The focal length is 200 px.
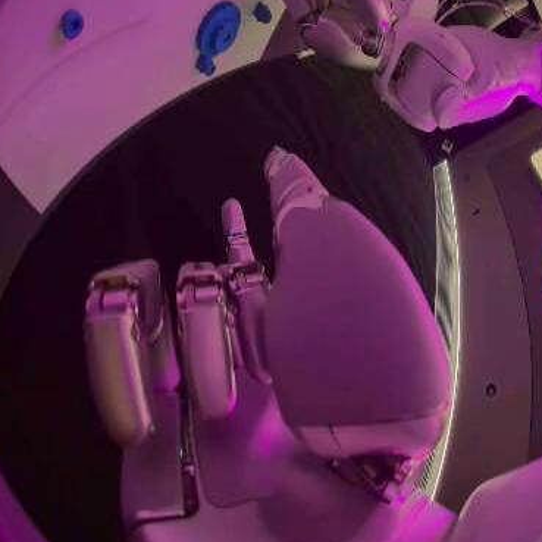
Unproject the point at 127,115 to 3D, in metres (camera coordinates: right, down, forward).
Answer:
(-0.164, -0.131, 0.160)

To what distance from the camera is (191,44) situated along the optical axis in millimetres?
154

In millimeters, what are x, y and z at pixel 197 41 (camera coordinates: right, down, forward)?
(-90, -202, 155)

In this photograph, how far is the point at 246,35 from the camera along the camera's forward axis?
8.13 inches

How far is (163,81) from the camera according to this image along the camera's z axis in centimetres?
16.8

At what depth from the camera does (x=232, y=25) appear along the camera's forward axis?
154mm

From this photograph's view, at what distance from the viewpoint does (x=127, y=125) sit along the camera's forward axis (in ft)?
0.563

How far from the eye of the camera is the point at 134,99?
152 mm

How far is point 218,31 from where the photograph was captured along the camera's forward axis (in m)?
0.149

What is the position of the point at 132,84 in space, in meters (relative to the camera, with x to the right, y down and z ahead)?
(-0.143, -0.142, 0.135)

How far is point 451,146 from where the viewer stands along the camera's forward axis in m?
1.563

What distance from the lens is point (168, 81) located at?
174mm
